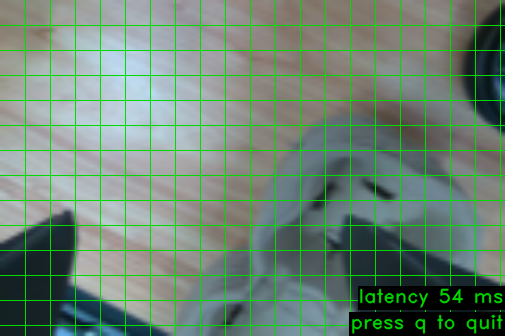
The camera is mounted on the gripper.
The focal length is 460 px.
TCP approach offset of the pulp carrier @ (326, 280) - 3.9 cm.
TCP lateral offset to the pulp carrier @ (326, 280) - 6.9 cm to the right.
